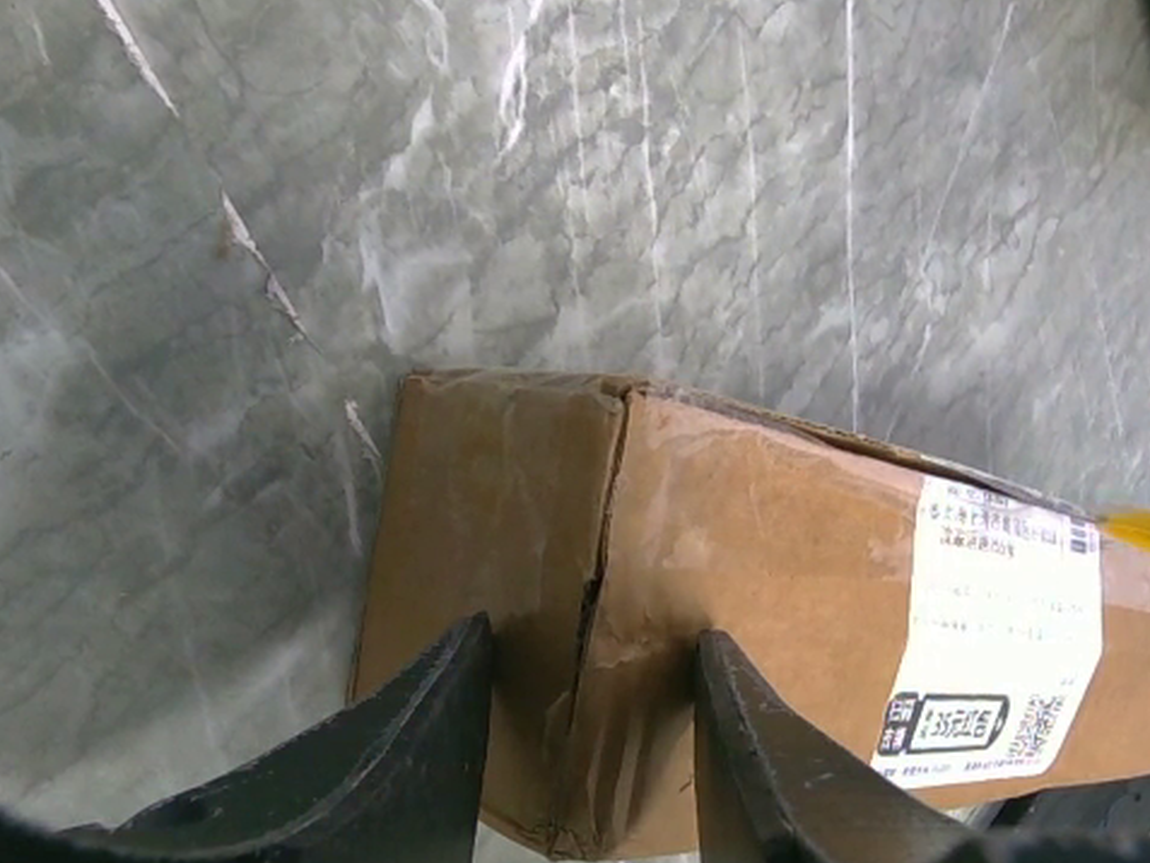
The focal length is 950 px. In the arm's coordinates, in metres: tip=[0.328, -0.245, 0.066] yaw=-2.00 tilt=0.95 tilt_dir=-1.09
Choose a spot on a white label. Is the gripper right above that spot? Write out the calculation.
White label: pixel (1004, 649)
Where the gripper would land: (590, 646)
Offset right in the picture ≈ 0.094 m
Offset up in the picture ≈ -0.014 m
Picture right, in the arm's axes = (cos(yaw), sin(yaw)) = (cos(-2.00), sin(-2.00)) = (-0.416, -0.909)
Picture up, in the arm's axes = (-sin(yaw), cos(yaw)) = (0.909, -0.416)
Move = offset right · picture right + offset up · picture up = 0.094 · (-0.416, -0.909) + (-0.014) · (0.909, -0.416) = (-0.052, -0.080) m
Target = tip + move = (0.328, -0.245) + (-0.052, -0.080) = (0.276, -0.325) m
Length of the move = √((-0.052)² + (-0.080)²) = 0.095 m
Lined up (within 0.02 m)? 0.095 ≥ 0.02, so no
